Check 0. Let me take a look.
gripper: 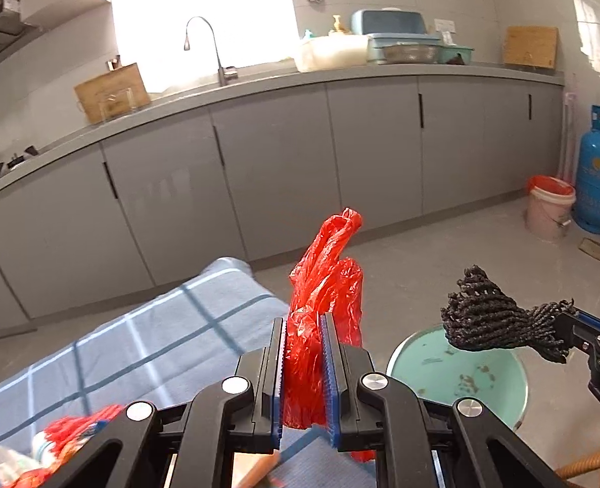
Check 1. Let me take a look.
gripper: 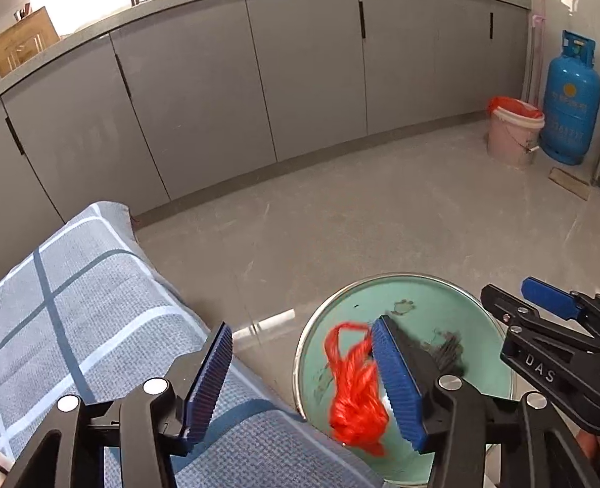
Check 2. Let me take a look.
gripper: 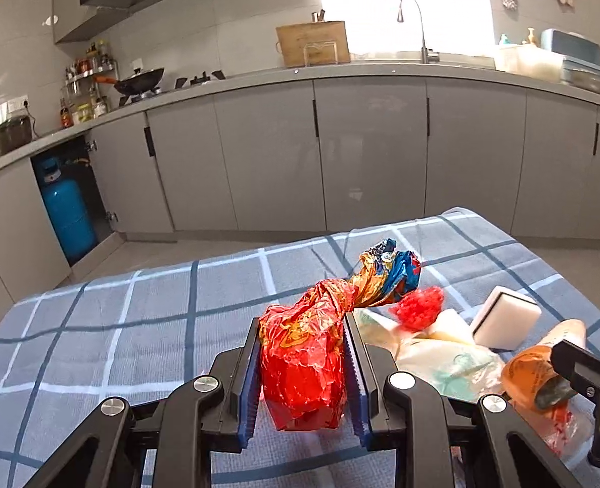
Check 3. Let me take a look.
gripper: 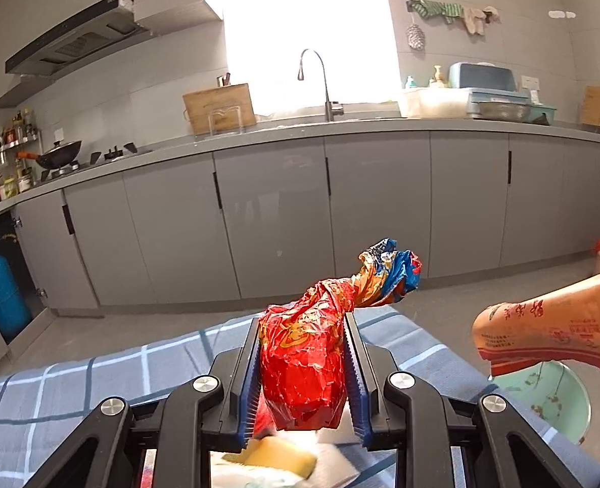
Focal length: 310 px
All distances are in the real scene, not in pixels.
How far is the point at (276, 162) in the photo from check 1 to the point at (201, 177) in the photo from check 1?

About 11 in, straight-line.

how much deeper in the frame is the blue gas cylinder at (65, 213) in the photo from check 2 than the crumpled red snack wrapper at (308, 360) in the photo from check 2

Depth difference is 50 in.

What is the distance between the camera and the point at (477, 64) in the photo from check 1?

Its depth is about 47 in.

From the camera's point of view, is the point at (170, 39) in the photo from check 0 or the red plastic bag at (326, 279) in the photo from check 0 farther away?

My answer is the point at (170, 39) in the photo from check 0.

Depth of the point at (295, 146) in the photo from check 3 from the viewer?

Depth: 45 in.

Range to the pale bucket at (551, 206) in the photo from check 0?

The depth is 42 in.

